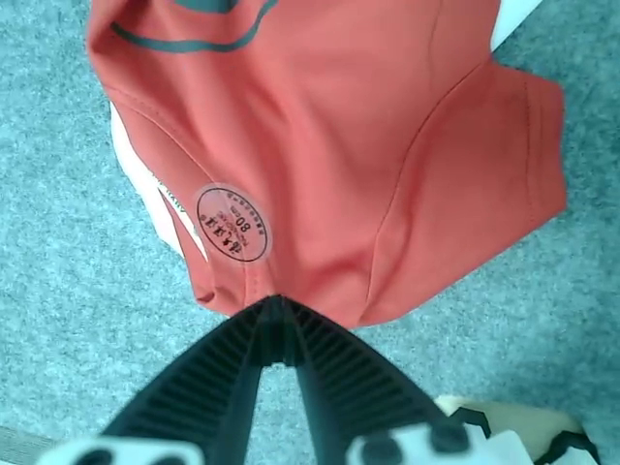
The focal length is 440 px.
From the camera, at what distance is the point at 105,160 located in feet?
0.766

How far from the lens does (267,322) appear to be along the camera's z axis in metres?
0.115

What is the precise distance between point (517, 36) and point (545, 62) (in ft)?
0.056

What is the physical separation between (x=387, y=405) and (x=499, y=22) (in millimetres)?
164

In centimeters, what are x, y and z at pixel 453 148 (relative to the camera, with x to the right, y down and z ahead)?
(6.5, -3.8, 19.6)

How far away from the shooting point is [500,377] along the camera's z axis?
0.748 ft

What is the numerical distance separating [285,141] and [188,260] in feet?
0.215

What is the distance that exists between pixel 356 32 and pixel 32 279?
0.736 ft

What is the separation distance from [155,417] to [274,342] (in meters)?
0.038

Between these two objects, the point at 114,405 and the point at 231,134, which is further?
the point at 114,405

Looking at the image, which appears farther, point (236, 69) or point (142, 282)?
point (142, 282)

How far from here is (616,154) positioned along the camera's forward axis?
0.658 ft

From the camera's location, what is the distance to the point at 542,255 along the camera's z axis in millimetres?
214

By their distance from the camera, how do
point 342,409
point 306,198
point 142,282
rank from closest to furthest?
point 342,409 < point 306,198 < point 142,282

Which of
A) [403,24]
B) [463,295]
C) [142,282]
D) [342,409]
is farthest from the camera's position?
[142,282]

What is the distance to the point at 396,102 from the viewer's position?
18.1 cm

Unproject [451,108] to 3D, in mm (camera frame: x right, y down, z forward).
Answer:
(62, -54, 189)

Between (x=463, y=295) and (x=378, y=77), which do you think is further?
(x=463, y=295)

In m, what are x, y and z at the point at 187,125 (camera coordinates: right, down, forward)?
(-0.049, -0.043, 0.175)

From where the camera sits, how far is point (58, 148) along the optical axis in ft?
0.774

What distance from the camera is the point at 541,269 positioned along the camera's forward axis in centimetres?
21.6

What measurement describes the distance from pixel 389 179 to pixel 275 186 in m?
0.051

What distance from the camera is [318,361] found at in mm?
98
